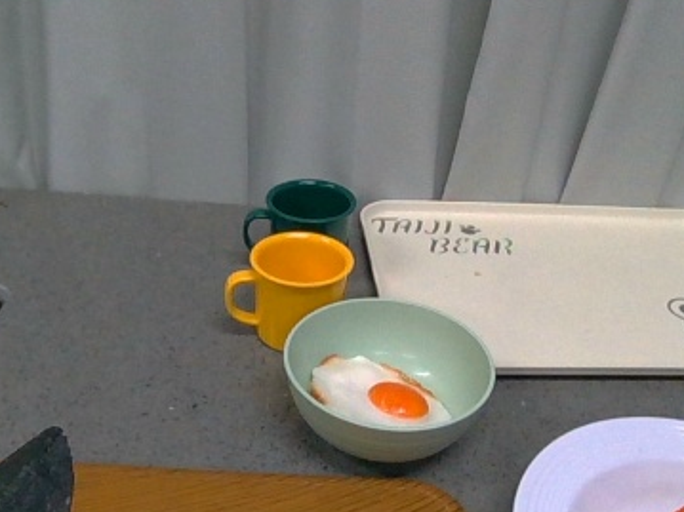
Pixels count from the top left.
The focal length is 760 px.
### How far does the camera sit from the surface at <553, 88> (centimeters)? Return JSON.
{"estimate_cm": 73.0}

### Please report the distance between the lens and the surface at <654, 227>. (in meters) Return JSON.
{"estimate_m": 0.784}

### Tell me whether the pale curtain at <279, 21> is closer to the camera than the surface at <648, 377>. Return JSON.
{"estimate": false}

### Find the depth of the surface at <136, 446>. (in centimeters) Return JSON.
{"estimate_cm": 46.9}

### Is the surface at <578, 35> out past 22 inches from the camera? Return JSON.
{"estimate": true}

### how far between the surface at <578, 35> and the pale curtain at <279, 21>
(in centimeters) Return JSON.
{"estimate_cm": 26.9}

